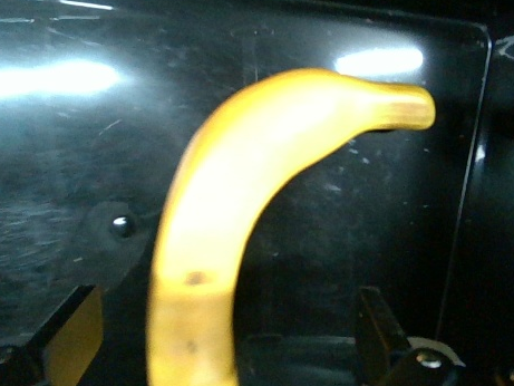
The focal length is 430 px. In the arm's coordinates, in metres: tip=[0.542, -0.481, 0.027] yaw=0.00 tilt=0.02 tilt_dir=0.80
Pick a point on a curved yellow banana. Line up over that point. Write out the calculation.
Curved yellow banana: at (288, 121)
Spot straight below the gripper: (228, 312)
Gap right in the image ≈ 0.023 m
Gap up in the image ≈ 0.073 m
Image right, in the arm's axes = (cos(yaw), sin(yaw)) = (cos(0.00), sin(0.00)) = (1.000, 0.000)
Image up, in the arm's axes = (-sin(yaw), cos(yaw)) = (0.000, 1.000)
Move = gap right · image right + gap up · image up = 0.023 · (1.000, 0.000) + 0.073 · (0.000, 1.000) = (0.023, 0.073) m
Target = tip + move = (0.542, -0.481) + (0.023, 0.073) = (0.565, -0.408) m
Length of the move = √(0.023² + 0.073²) = 0.077 m
Lined up to begin with (within 0.02 m)? 0.077 ≥ 0.02, so no
